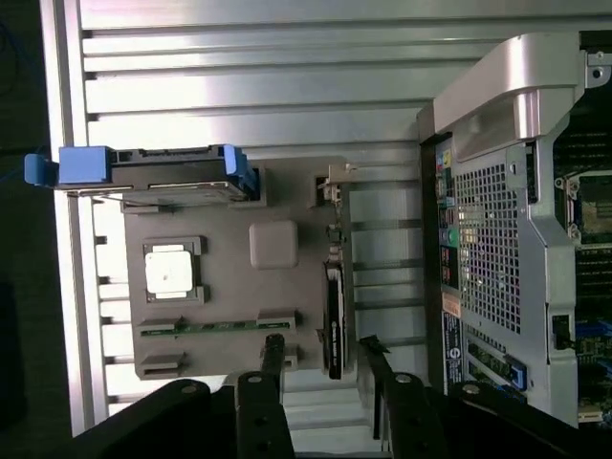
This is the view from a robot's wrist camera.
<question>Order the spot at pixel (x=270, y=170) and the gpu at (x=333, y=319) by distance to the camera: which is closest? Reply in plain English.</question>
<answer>Weighing the spot at pixel (x=270, y=170) against the gpu at (x=333, y=319) for camera distance, the nearer is the gpu at (x=333, y=319).</answer>
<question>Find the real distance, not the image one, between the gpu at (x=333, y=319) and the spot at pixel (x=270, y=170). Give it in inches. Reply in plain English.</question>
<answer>The gpu at (x=333, y=319) and the spot at pixel (x=270, y=170) are 6.1 inches apart.</answer>
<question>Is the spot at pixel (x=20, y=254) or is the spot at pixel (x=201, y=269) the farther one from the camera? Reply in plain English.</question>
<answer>Ranking the spot at pixel (x=20, y=254) and the spot at pixel (x=201, y=269) by depth, the farther comes out as the spot at pixel (x=20, y=254).</answer>
